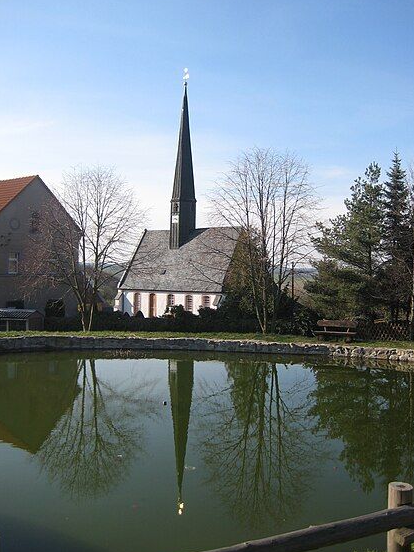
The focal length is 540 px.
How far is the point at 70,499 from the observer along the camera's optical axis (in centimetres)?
711

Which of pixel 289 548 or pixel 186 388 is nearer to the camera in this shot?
pixel 289 548

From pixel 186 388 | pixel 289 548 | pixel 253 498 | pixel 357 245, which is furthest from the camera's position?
pixel 357 245

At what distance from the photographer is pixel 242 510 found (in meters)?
6.83

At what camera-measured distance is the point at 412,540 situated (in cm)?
404

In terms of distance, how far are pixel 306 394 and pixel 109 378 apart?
5772 mm

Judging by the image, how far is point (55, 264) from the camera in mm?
26873

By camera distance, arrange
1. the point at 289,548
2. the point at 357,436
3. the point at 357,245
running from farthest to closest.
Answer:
the point at 357,245 > the point at 357,436 > the point at 289,548

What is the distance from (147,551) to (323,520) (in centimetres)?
222

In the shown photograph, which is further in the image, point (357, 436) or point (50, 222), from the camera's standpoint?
point (50, 222)

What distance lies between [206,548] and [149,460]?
2974 mm

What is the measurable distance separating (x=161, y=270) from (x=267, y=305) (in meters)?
10.0

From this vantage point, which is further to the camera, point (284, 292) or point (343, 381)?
point (284, 292)

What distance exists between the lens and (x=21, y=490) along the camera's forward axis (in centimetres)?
734

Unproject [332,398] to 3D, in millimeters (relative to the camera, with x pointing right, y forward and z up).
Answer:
(3172, 13644, -3096)

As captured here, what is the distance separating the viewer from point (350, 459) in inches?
350

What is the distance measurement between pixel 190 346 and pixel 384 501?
600 inches

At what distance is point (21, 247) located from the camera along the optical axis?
28797mm

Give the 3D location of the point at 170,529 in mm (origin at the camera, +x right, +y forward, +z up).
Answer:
(-417, 6175, -2894)

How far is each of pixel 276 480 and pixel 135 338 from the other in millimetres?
14489

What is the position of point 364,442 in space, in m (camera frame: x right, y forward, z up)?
(2.87, 9.85, -3.03)

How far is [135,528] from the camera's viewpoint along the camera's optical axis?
6.18m

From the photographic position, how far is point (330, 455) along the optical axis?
9134mm
